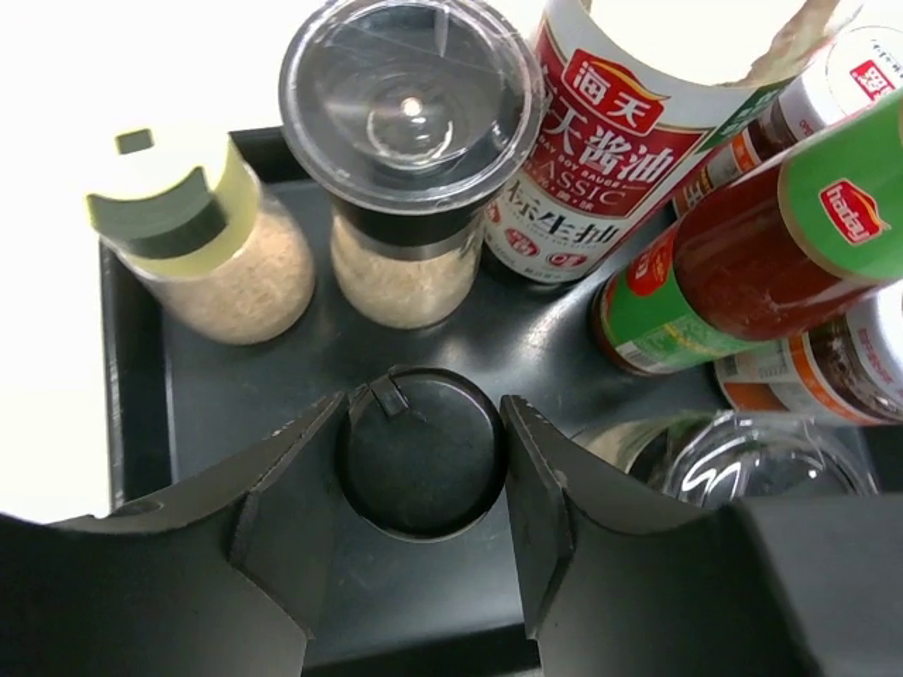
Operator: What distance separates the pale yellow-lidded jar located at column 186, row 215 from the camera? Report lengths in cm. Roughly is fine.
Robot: Maybe 15 centimetres.
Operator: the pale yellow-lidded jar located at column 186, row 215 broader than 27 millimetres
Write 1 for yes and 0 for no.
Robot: 1
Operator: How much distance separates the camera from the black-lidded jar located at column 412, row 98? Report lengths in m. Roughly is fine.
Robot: Looks like 0.13 metres.
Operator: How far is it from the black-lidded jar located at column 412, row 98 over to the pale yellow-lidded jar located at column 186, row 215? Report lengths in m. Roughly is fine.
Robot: ~0.07 metres
